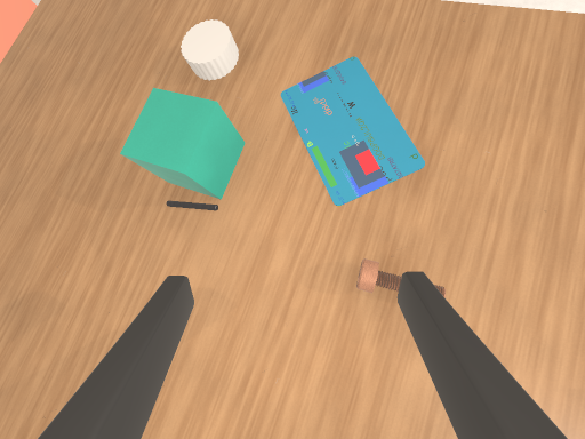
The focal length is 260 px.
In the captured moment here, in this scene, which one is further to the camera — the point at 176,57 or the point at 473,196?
the point at 176,57

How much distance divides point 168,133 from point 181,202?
46 millimetres

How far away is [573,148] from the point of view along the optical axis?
132 mm

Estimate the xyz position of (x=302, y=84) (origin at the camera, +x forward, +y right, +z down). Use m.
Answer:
(0.170, 0.006, -0.087)

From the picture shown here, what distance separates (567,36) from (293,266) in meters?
0.199

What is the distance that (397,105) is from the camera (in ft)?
0.509

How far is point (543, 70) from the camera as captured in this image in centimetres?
14.4

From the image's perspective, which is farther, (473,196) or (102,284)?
(102,284)

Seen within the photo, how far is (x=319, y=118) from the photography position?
16.2 centimetres

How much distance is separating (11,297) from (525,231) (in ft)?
0.992

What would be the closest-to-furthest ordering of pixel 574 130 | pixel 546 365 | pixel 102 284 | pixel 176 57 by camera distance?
pixel 546 365
pixel 574 130
pixel 102 284
pixel 176 57

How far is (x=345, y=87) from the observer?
0.536 feet

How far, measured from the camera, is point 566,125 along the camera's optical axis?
0.445 feet

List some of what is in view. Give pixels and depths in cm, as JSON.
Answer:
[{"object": "card", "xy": [350, 132], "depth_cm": 15.6}, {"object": "bolt", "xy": [381, 278], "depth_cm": 12.4}, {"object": "block", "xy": [185, 142], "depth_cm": 12.8}, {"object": "cap", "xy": [210, 49], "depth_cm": 17.3}]

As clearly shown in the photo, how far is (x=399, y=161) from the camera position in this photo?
0.479 ft

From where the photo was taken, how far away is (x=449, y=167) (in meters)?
0.141

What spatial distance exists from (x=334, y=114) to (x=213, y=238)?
10.4cm

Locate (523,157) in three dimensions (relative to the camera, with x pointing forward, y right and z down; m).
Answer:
(0.136, 0.119, -0.032)
